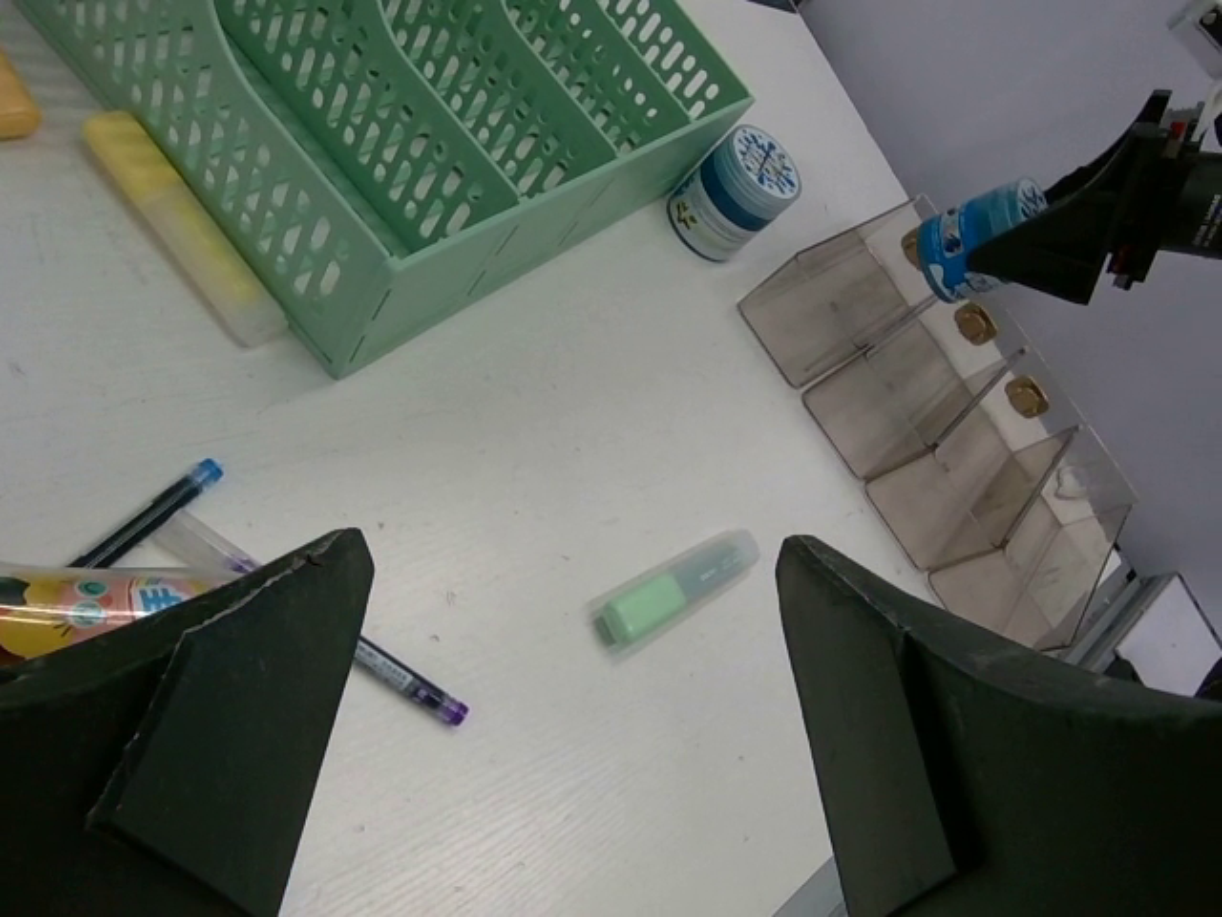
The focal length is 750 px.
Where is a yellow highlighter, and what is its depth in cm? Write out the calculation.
Location: (117, 138)
Opposite edges: (99, 115), (270, 339)
Size in pixels = sqrt((270 - 99)^2 + (339 - 115)^2) = 282 px
True size ≈ 11.9 cm
Depth = focal length * true size / size in pixels = 750 * 11.9 / 282 = 31.6 cm
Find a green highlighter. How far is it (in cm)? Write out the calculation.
Location: (690, 581)
Opposite edges: (664, 564), (691, 610)
Size in pixels = sqrt((691 - 664)^2 + (610 - 564)^2) = 53 px
True size ≈ 2.8 cm
Depth = focal length * true size / size in pixels = 750 * 2.8 / 53 = 39.6 cm
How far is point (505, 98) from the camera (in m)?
0.420
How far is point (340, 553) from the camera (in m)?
0.138
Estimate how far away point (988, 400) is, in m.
0.666
